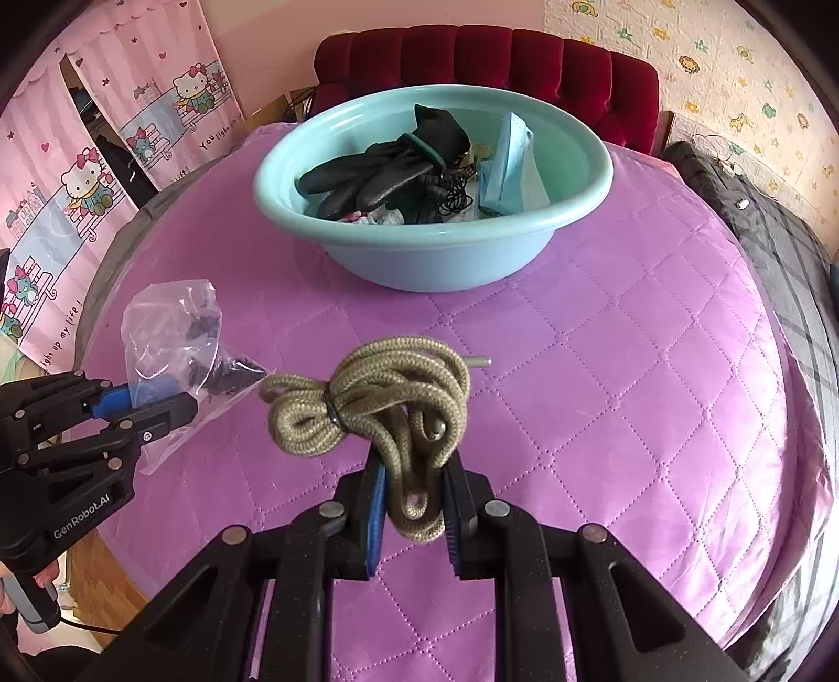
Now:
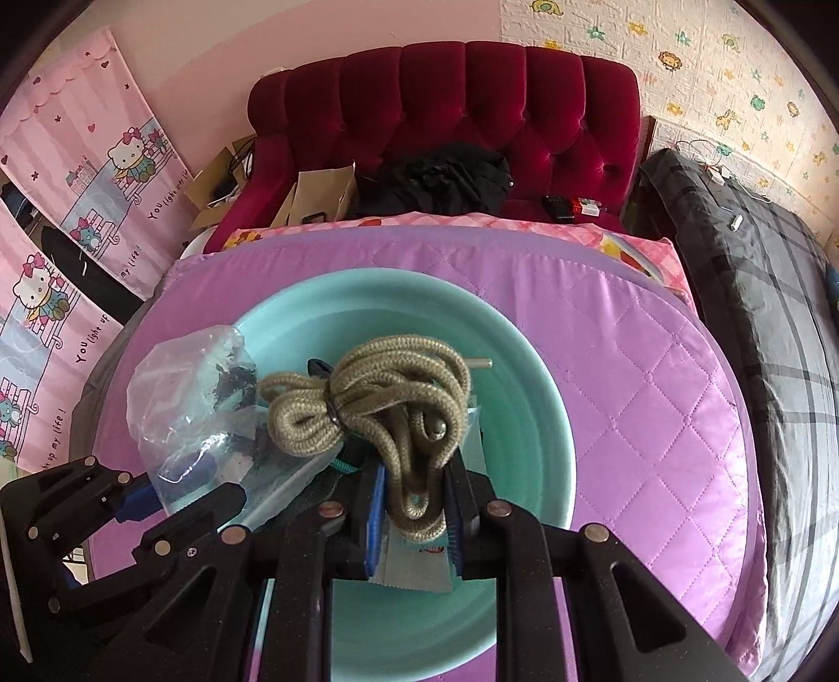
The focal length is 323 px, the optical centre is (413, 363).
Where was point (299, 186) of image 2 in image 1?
hidden
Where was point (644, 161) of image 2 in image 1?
[662, 151]
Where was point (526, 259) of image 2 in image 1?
hidden
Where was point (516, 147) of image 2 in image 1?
hidden
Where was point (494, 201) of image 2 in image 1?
hidden
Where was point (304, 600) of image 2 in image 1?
on the gripper
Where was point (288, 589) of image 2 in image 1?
on the gripper
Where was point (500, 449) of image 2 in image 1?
[549, 177]
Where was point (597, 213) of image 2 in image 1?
hidden
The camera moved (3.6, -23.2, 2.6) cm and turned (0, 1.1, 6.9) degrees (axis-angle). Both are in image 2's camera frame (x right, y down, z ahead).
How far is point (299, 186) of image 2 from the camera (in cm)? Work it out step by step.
Same point in image 1: hidden, so can't triangulate
Depth by eye ≈ 88.5 cm
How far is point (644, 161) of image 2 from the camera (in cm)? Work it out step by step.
Same point in image 1: (662, 151)
Lens distortion: too large to triangulate
Depth by eye ≈ 76.9 cm
